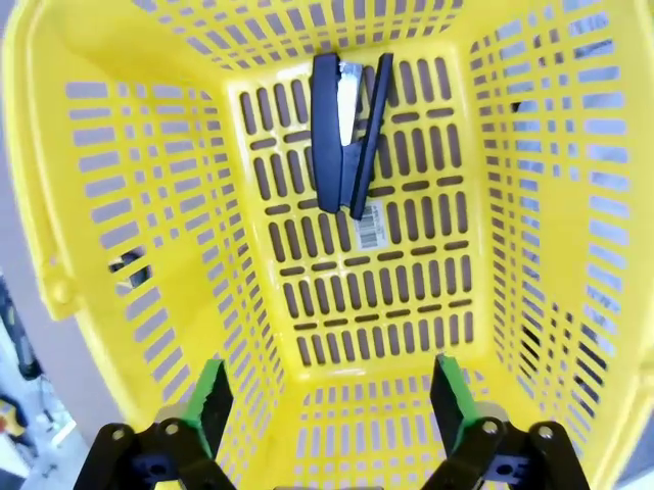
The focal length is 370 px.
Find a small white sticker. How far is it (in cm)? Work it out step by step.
Pixel: (371, 229)
Opposite edges: (356, 228), (384, 223)
Apparent size = √((384 − 356)² + (228 − 223)²) = 28 px
Actual size ≈ 2.3 cm
Depth = focal length × actual size ÷ apparent size = 370 × 2.3 ÷ 28 = 30.4 cm
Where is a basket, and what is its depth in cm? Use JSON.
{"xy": [178, 232], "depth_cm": 20.1}
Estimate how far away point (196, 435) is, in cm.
9.0
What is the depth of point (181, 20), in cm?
15.3
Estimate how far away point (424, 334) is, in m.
0.319
